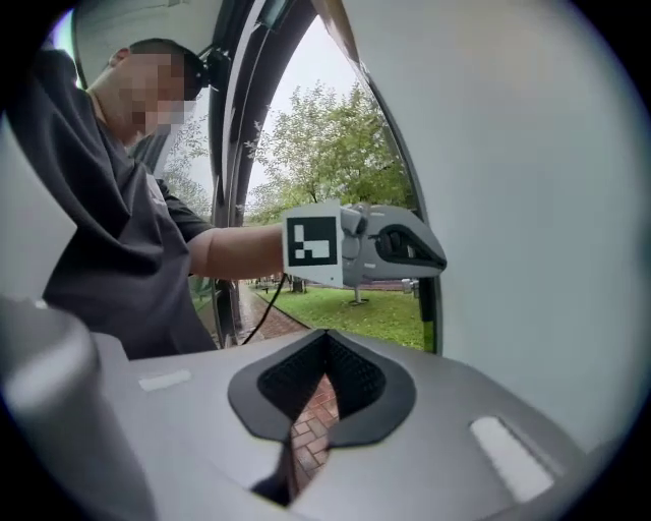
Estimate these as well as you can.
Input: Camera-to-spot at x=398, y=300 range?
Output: ~3.60 m
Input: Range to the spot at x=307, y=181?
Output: ~3.45 m
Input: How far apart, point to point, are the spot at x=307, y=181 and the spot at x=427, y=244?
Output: ~3.80 m
